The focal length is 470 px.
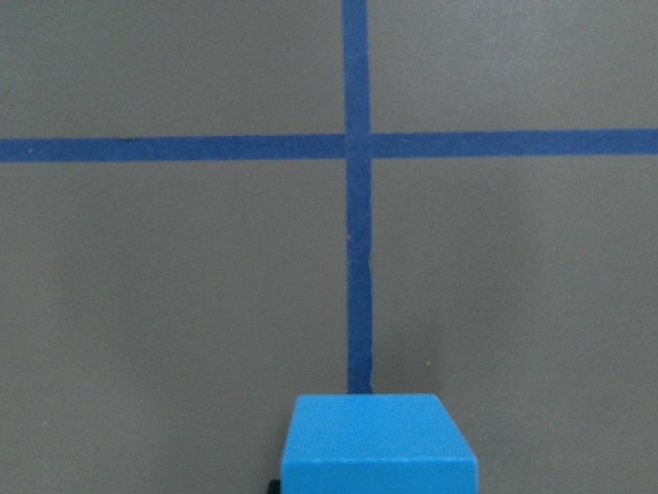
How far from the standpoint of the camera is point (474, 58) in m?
0.185

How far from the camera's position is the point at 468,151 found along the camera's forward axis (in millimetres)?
184

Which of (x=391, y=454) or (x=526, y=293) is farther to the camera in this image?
(x=526, y=293)

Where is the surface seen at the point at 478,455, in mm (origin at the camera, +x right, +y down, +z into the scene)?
(58, 81, 183)

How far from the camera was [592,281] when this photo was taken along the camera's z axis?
0.592 feet

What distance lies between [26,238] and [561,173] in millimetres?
217

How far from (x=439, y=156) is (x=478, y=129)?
0.018 m

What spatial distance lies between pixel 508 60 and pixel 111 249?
0.574ft

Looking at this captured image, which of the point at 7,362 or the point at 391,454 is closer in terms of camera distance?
the point at 391,454

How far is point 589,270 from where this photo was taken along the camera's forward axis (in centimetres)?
18.1

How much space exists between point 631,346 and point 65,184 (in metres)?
0.233

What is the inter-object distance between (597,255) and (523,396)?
61mm

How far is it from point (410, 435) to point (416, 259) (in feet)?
0.245

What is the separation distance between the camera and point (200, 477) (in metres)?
0.190

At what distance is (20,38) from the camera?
0.198 meters

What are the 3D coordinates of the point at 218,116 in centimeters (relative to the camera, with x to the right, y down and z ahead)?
(-4.5, -5.2, 19.1)

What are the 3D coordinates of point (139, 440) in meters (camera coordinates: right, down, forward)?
(-0.077, 0.079, 0.192)

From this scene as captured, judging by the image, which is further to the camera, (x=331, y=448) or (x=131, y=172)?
(x=131, y=172)

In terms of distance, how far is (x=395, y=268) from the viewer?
0.186m

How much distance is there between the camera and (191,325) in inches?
7.52

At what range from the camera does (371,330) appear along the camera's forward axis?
0.186 meters
